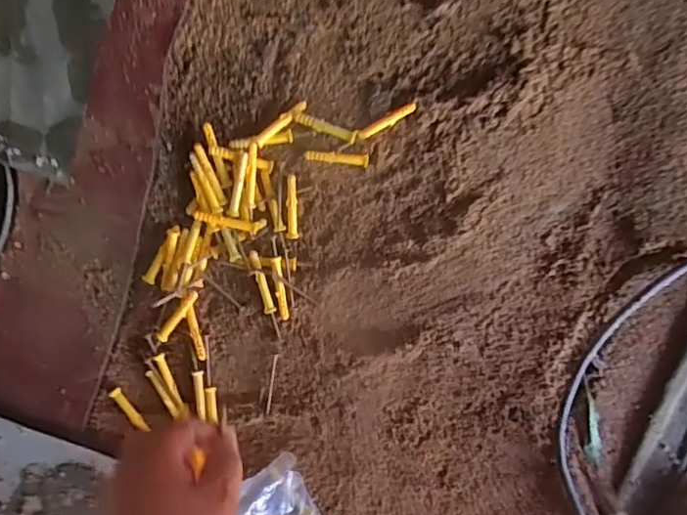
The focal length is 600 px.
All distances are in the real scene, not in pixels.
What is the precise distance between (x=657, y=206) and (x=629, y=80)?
4.52 inches

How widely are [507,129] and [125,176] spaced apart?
0.339 metres

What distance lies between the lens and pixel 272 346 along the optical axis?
55.2 cm

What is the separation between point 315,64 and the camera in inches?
20.99

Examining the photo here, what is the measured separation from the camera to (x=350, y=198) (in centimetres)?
54.3

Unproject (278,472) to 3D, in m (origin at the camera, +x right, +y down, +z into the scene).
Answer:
(-0.059, 0.194, 0.544)

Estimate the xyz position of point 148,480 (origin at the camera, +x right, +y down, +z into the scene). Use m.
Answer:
(-0.113, 0.129, 0.348)

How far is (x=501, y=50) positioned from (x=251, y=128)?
9.03 inches

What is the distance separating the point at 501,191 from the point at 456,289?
0.097 meters

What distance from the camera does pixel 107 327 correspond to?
0.546 meters

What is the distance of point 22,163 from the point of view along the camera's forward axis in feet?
1.709

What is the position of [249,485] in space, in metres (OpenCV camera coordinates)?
(-0.086, 0.206, 0.546)

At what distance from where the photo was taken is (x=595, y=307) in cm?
54.6

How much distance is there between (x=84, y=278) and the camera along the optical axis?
1.765 ft

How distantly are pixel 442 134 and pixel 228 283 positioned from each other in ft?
0.768

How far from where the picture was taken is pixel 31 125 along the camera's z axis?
0.520 meters

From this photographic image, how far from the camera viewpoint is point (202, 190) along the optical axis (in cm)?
52.9

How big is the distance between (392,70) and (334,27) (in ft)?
0.209
